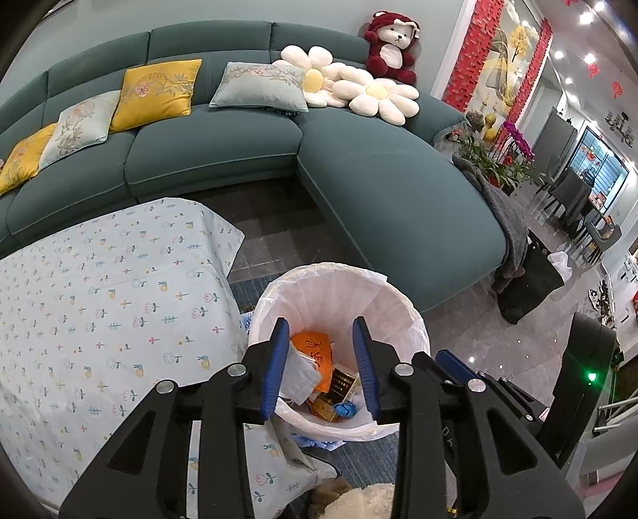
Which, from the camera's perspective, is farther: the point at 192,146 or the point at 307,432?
the point at 192,146

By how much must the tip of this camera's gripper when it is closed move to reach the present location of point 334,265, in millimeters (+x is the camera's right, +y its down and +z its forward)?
(23, -25, 243)

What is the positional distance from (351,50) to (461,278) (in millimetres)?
1549

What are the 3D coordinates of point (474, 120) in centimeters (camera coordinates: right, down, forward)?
(135.0, -120.8, 157.3)

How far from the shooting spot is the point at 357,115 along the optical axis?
1.078 meters

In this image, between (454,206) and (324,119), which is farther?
(324,119)

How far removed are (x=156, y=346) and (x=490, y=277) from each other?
150.8cm

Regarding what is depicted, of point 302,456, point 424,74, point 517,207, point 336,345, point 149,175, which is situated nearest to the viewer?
point 302,456

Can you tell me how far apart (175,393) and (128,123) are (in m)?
1.177

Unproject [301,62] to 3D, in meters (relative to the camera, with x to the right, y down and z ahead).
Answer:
(-0.101, -1.083, 1.034)

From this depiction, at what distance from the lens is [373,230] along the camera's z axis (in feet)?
2.000

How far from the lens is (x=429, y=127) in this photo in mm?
1132

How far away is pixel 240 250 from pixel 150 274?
624mm

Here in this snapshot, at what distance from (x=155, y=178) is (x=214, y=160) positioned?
22.6cm

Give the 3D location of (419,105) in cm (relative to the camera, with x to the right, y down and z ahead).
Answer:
(57.6, -88.9, 113.8)

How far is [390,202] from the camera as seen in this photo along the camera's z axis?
630mm

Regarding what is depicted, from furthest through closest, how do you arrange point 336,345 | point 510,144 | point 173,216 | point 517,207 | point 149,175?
1. point 510,144
2. point 517,207
3. point 149,175
4. point 336,345
5. point 173,216

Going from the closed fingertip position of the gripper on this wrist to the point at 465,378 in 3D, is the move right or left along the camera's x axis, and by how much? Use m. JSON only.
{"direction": "right", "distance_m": 0.114}

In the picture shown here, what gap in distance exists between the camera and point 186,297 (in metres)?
0.312

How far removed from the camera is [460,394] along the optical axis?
69 millimetres

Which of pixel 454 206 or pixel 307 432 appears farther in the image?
pixel 454 206

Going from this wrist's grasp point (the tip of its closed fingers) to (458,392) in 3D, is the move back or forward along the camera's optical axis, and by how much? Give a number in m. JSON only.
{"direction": "back", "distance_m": 0.060}

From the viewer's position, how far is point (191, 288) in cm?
32.3

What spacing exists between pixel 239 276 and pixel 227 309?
0.559 m

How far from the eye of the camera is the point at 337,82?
1.118 metres

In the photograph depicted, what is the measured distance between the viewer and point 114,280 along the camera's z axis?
293 mm

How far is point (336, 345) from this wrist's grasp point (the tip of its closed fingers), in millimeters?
378
